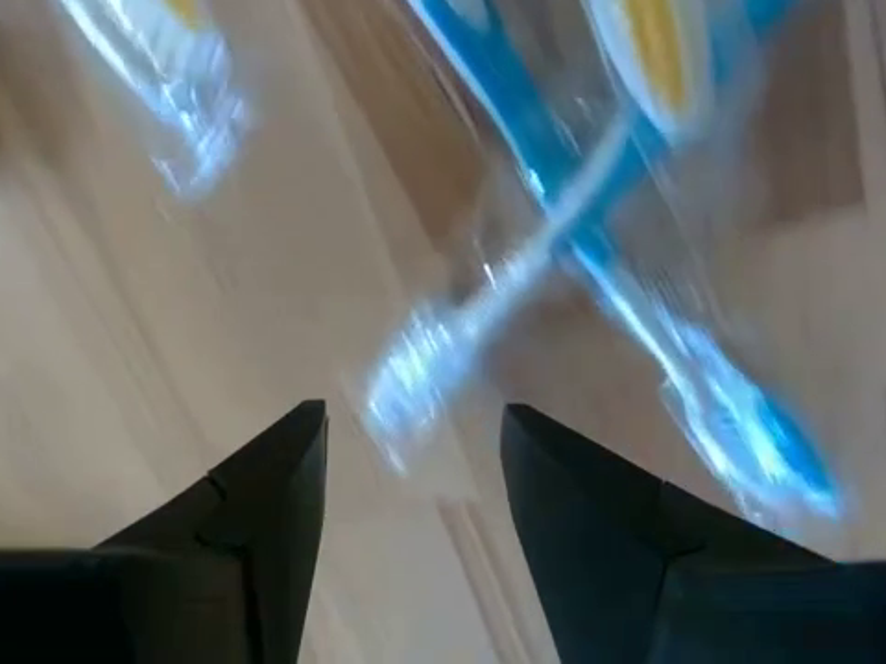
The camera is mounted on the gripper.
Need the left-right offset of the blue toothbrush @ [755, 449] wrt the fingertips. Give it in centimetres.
Close to 7.4 cm to the right.
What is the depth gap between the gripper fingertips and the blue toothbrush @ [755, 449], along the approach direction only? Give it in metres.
Still 0.015 m.
